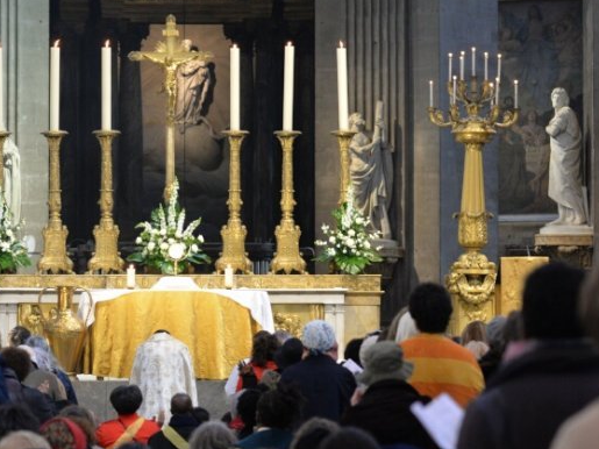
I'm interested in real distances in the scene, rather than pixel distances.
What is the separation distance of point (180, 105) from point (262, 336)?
18.0 meters

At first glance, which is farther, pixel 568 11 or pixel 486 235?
pixel 568 11

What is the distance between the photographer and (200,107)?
31093 mm

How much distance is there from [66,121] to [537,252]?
7249mm

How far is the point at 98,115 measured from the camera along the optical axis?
101 feet

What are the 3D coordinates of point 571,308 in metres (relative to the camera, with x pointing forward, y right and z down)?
(5.27, 0.67, 0.21)

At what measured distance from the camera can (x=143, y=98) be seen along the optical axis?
30.9 meters

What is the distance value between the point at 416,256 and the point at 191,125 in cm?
618

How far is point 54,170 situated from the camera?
2332 cm

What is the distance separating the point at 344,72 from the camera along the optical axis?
22.2 m

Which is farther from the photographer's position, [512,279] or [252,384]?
[512,279]

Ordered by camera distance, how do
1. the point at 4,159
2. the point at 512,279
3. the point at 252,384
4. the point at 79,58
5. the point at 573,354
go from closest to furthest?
the point at 573,354 → the point at 252,384 → the point at 512,279 → the point at 4,159 → the point at 79,58

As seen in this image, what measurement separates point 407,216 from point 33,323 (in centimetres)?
613

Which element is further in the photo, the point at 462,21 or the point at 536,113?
the point at 536,113

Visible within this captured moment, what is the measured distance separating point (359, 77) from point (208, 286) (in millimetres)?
6425

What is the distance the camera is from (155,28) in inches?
1222

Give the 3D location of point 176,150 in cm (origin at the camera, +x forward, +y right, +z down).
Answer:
(3120, -181, -109)

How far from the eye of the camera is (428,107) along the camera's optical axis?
2607cm

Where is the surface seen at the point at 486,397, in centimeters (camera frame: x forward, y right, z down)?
(510, 44, 41)

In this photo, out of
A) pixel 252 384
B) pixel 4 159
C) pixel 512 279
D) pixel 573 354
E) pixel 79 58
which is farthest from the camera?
pixel 79 58

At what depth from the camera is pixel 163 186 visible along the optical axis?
31447mm

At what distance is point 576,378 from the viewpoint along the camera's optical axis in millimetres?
5131

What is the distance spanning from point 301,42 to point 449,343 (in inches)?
891
